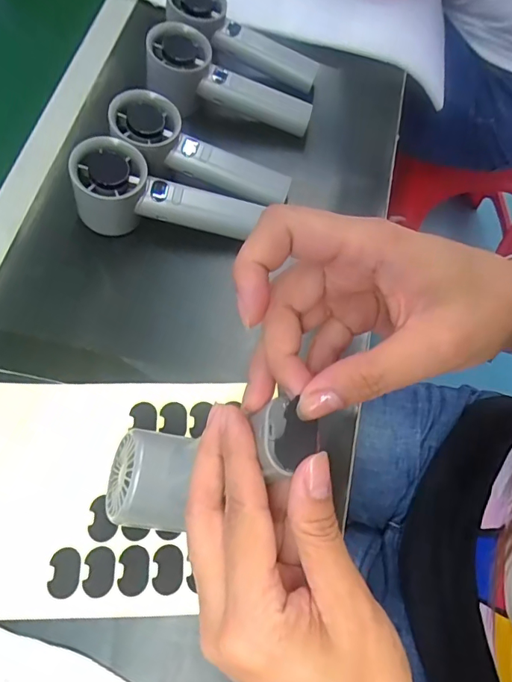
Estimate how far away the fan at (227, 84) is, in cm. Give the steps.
Edges: (146, 36), (302, 137)
Physical size ≈ 17.2 cm
Apparent size = √((302 − 146)² + (137 − 36)²) = 186 px
Focal length ≈ 470 px
Depth = focal length × physical size / apparent size = 470 × 17.2 / 186 = 43.5 cm
